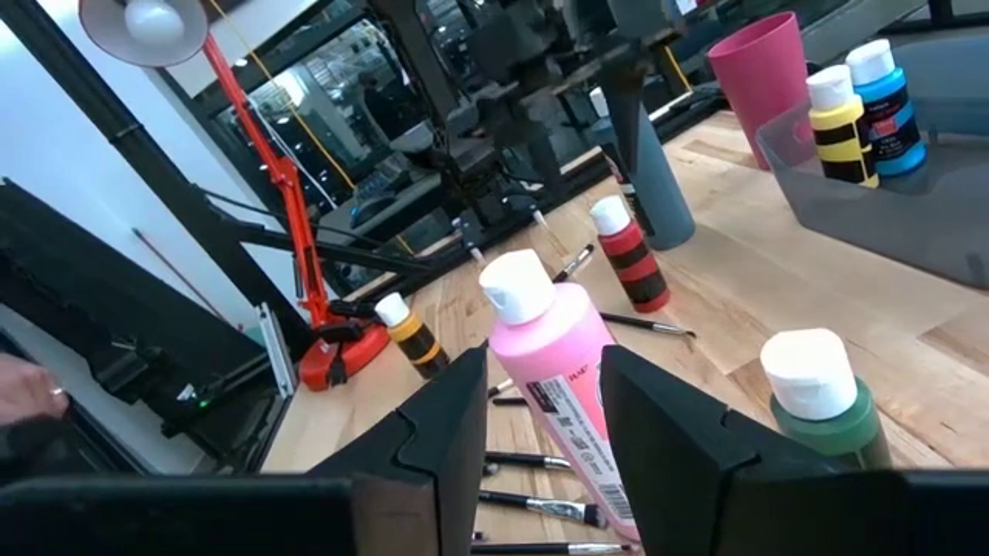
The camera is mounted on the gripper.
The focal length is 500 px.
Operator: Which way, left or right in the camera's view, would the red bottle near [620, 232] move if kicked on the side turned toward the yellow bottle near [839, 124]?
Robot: Left.
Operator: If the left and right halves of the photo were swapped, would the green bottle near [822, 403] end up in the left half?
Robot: Yes.
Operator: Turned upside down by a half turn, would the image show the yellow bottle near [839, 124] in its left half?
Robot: Yes.
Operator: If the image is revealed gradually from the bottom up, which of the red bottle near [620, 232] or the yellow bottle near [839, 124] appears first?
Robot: The red bottle.
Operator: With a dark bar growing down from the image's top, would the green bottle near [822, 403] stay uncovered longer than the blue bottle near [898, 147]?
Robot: Yes.
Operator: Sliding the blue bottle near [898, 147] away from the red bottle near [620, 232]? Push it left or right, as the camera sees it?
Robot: Right.
